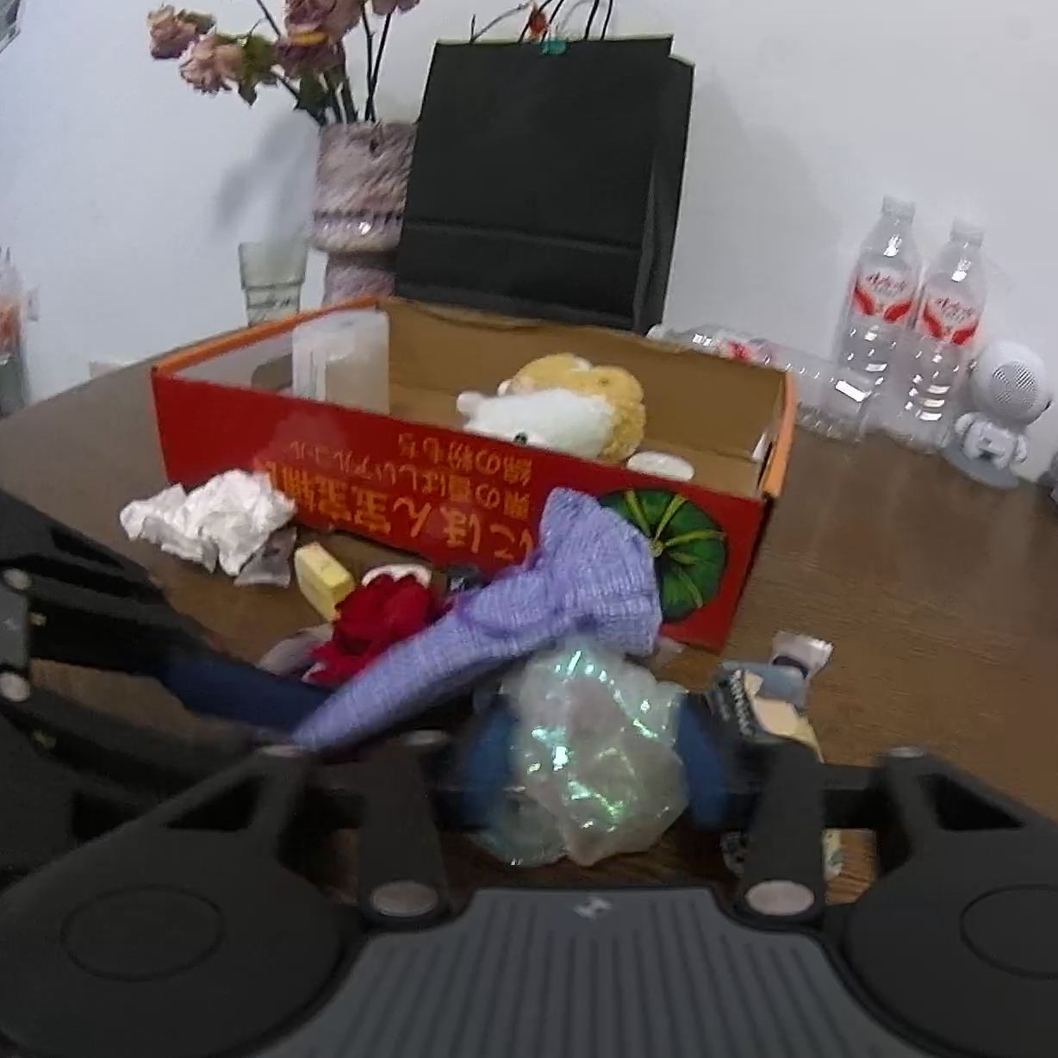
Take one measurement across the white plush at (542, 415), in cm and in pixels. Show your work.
Real size ≈ 8.8 cm
Edge pixels: (457, 398), (611, 430)
Size in pixels = sqrt((611 - 457)^2 + (430 - 398)^2) = 157 px
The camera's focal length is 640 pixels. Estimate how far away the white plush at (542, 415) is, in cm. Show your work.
Depth = focal length * real size / size in pixels = 640 * 8.8 / 157 = 35.9 cm
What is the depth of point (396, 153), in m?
0.551
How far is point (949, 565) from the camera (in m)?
0.361
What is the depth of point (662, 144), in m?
0.465
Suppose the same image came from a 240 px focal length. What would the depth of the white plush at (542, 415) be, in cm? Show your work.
Depth = focal length * real size / size in pixels = 240 * 8.8 / 157 = 13.5 cm
